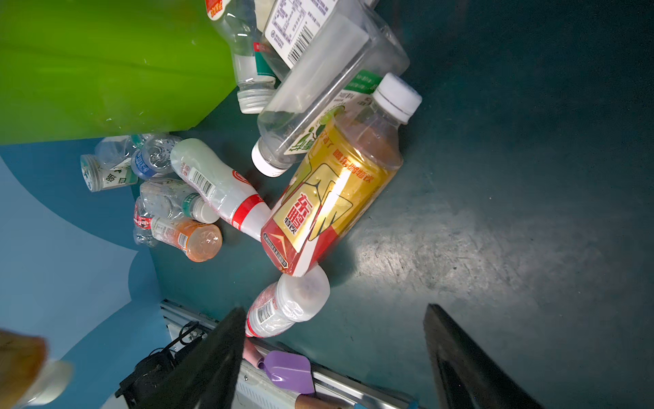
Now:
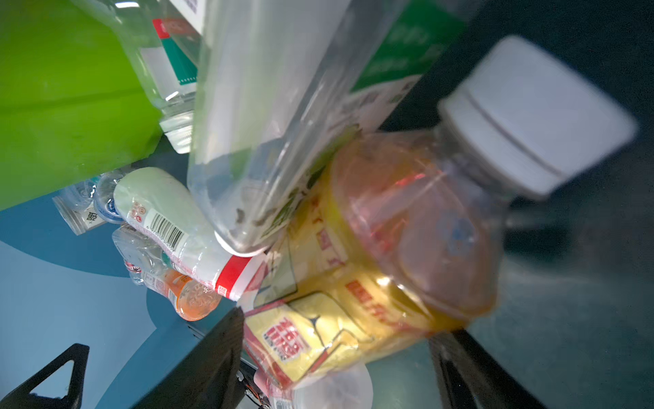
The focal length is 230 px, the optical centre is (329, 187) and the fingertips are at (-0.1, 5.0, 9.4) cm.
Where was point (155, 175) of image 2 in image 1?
[198, 144]
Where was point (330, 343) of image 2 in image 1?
[324, 195]
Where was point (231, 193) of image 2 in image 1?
[280, 129]
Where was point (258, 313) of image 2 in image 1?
[285, 203]
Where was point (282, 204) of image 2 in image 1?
[301, 133]
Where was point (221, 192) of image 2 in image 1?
[273, 124]
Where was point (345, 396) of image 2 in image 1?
[311, 290]
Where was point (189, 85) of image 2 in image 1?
[263, 76]
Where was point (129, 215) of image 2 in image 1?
[179, 170]
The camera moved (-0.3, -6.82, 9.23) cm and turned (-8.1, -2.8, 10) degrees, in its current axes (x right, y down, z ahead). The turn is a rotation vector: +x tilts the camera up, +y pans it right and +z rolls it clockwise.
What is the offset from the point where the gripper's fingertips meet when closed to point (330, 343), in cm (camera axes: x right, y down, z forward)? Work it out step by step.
Match in image 1: (324, 195)
Lens distortion: small
Corrected for the turn = (324, 195) rotated by (8.1, 2.8, -10) degrees = (334, 162)
Shift in y = 162 - 343 = -181 px
Pixels from centre = 162 - 187 = -25 px
Depth = (focal length * move down - pixels from centre * move ahead) / shift = (230 * (-6.82) - (-25) * 9.23) / (-181) = (-1568.6 - (-230.75)) / (-181) = -1337.85 / (-181) = 7.4 cm
Right of the camera ≈ 0.0 cm
Down from the camera ≈ 4.7 cm
From the fingertips = (right, down, depth) - fingertips = (0.0, 4.7, 7.4) - (-0.1, 5.0, 9.4) = (0.1, -0.3, -2.0) cm
Between the fingers? maybe
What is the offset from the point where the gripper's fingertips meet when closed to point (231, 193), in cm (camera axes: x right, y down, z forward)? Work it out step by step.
Match in image 1: (280, 129)
Lens distortion: small, but non-square pixels can throw off triangulation
Estimated depth ≈ 8.0 cm
Right of the camera = (x - centre x) * depth / focal length = (231 - 329) * 8.0 / 230 = -3.4 cm
Down from the camera = (y - centre y) * depth / focal length = (193 - 187) * 8.0 / 230 = 0.2 cm
From the fingertips = (right, down, depth) - fingertips = (-3.4, 0.2, 8.0) - (-0.1, 5.0, 9.4) = (-3.3, -4.8, -1.4) cm
Between the fingers? no
